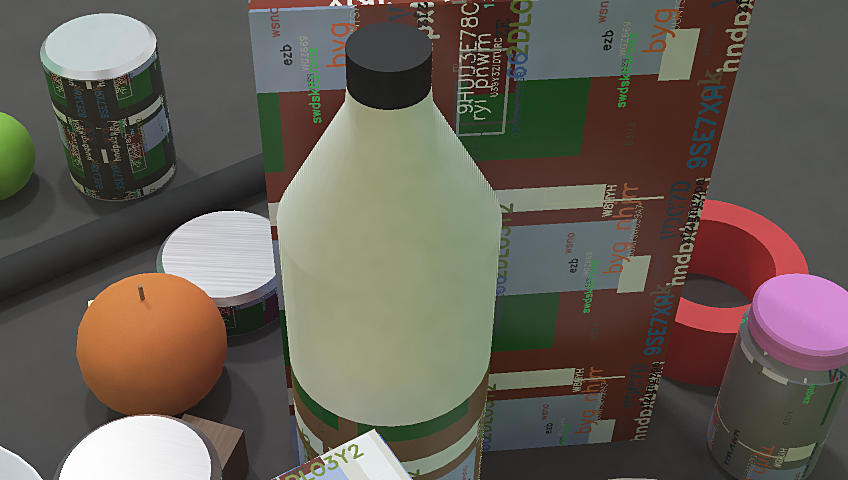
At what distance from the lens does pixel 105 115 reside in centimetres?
74.1

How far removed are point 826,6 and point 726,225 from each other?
369 millimetres

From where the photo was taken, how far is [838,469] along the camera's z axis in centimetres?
64.6

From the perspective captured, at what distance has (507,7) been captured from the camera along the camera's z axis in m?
0.447

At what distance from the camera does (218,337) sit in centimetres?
64.1

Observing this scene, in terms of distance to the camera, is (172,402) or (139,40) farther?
(139,40)

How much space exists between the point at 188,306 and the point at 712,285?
339 millimetres

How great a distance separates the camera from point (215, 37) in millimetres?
944

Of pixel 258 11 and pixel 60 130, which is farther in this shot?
pixel 60 130

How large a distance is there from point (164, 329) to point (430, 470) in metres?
0.192

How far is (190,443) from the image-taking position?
0.518 meters

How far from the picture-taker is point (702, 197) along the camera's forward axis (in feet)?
1.736

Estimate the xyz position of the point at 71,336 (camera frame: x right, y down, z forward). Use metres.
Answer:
(-0.217, 0.059, 0.707)

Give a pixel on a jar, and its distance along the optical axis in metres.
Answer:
[782,380], 0.570 metres

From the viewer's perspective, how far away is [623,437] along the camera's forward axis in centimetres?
65.4

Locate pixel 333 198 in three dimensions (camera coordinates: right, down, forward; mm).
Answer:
(-33, -15, 414)

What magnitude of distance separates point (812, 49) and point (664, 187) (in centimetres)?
49.2

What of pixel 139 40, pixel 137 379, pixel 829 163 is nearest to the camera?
pixel 137 379

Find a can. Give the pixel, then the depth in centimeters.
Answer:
[227,266], 70.4 centimeters
